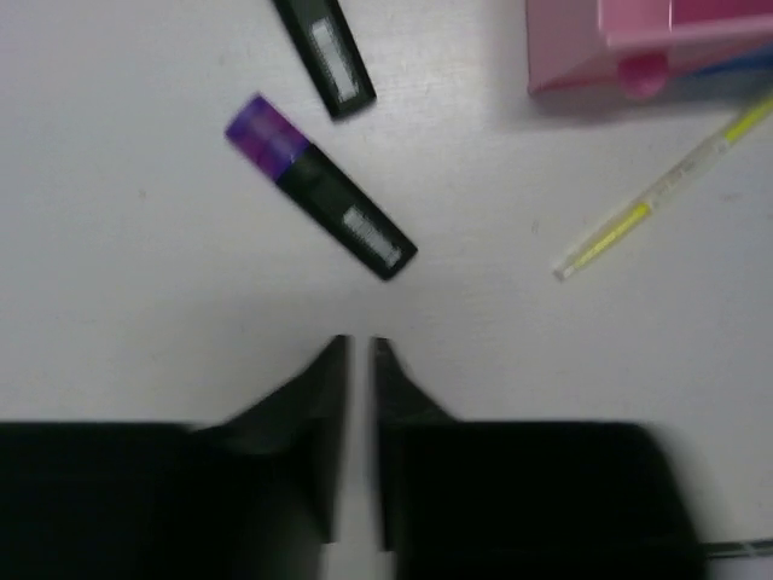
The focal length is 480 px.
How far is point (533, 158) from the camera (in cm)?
23.5
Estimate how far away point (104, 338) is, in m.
0.245
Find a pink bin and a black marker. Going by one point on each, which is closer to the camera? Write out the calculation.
Pink bin: at (634, 42), depth: about 15.8 cm
Black marker: at (261, 133), depth: about 21.4 cm
Comparison: 15.8 < 21.4
Answer: pink bin
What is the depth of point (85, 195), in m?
0.230
